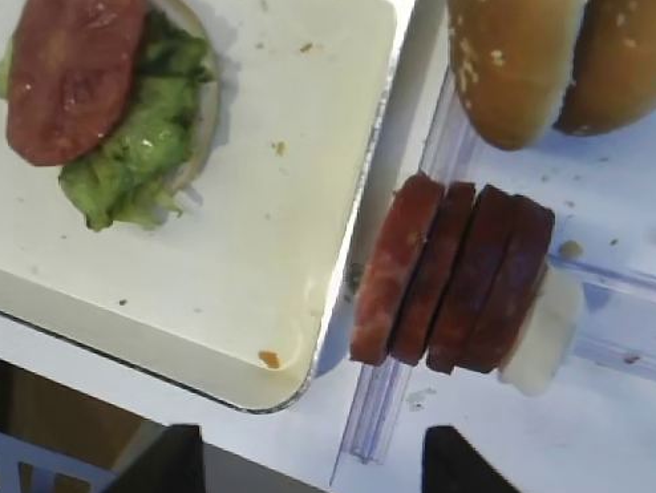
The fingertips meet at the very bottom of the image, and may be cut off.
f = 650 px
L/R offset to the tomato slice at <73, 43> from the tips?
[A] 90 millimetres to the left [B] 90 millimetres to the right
A
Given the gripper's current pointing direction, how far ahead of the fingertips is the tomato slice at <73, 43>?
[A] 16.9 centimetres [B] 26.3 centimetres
A
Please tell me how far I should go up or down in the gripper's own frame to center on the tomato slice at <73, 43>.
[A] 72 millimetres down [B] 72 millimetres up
B
